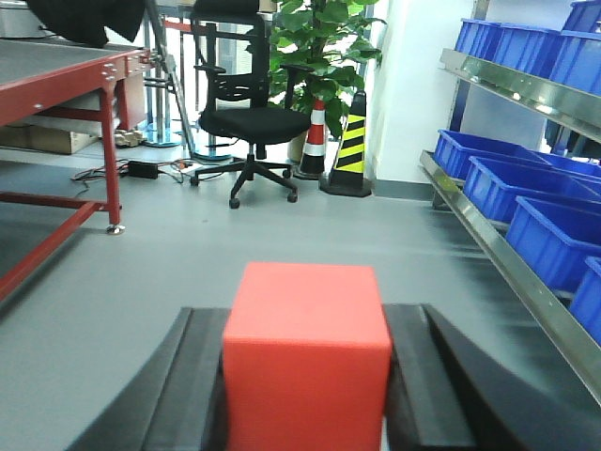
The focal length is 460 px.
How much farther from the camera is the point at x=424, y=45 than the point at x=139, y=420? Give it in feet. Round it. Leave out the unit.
8

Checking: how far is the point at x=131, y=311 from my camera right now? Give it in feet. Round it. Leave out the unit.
6

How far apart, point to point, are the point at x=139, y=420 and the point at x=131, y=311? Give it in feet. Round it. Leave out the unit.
6

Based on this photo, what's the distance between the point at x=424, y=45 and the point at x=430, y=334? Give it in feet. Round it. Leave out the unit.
9

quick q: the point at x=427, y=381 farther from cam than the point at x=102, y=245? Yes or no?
No.

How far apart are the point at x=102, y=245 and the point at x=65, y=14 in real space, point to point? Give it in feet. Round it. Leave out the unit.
3

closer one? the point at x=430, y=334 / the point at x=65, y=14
point at x=430, y=334

